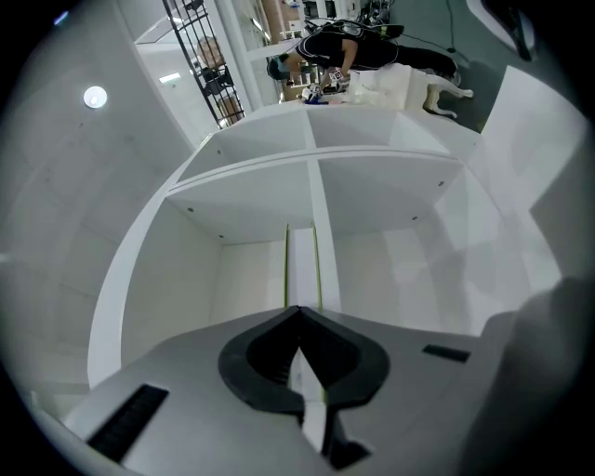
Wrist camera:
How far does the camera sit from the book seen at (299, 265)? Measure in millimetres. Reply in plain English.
Along the camera's viewing axis, the book seen at (299, 265) is 124 mm out.
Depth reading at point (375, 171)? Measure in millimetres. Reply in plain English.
The distance between the lens and point (375, 171) is 206 mm.
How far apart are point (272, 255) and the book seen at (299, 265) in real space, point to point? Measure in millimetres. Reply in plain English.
The actual distance between point (272, 255) and the book seen at (299, 265) is close to 283 mm.
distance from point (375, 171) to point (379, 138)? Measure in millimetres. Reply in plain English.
Point (375, 171) and point (379, 138) sit about 334 mm from each other.
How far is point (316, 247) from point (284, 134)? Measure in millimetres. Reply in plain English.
The distance of point (316, 247) from point (284, 134) is about 435 mm.
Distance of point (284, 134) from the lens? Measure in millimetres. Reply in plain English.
The depth of point (284, 134) is 392 mm.
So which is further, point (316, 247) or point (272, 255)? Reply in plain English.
Checking point (316, 247) against point (272, 255), the farther from the camera turns out to be point (272, 255).
